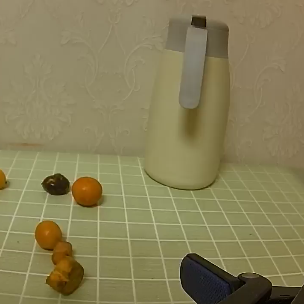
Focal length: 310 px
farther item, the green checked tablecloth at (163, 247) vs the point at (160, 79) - The point at (160, 79)
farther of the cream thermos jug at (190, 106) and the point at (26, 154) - The point at (26, 154)
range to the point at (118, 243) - 37.8 cm
